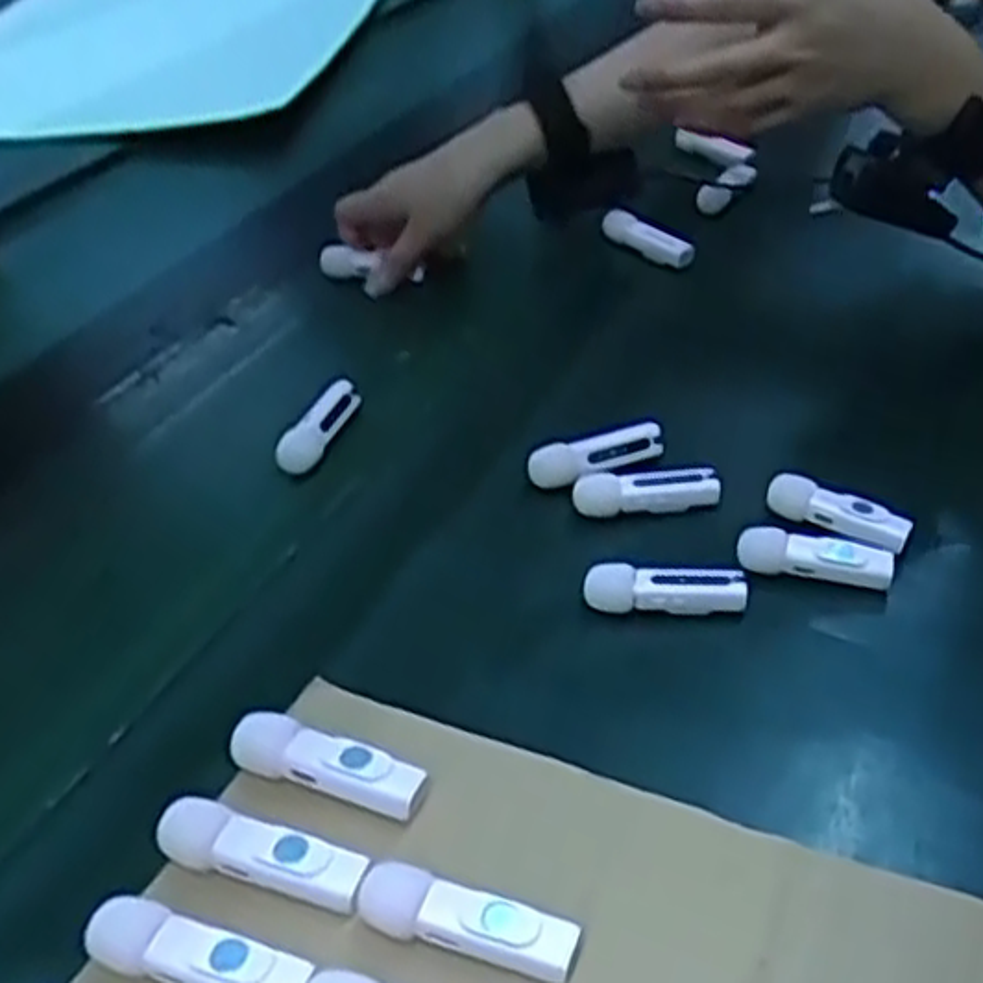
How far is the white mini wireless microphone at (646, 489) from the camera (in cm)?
53.4
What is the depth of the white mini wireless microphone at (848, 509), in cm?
52.4
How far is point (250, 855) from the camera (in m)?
0.34
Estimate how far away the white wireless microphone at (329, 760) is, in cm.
37.8
